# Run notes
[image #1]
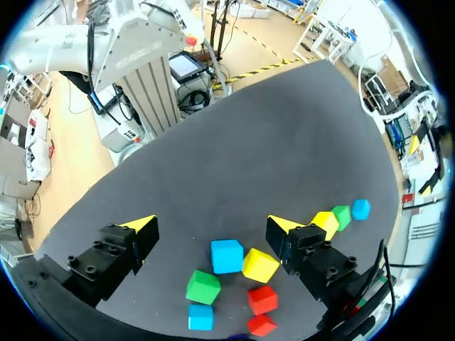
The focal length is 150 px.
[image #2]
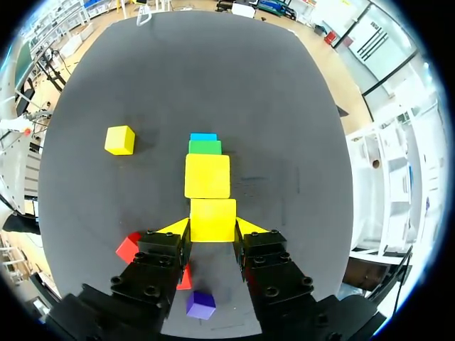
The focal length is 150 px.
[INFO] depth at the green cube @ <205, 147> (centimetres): 13
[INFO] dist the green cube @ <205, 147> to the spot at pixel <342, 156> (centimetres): 29
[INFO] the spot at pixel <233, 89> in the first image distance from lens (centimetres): 119
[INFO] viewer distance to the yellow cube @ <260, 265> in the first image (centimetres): 13
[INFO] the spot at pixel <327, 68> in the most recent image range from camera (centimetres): 152
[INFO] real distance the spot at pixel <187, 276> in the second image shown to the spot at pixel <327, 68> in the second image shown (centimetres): 281
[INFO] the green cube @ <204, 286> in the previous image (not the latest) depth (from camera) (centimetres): 12
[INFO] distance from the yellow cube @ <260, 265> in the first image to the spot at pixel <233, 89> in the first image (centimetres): 131
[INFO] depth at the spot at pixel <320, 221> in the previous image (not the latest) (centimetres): 16
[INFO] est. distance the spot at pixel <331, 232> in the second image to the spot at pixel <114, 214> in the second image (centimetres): 35
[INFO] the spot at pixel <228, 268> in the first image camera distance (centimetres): 13
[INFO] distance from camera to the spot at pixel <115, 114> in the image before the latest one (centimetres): 64
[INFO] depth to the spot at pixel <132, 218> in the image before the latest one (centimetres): 16
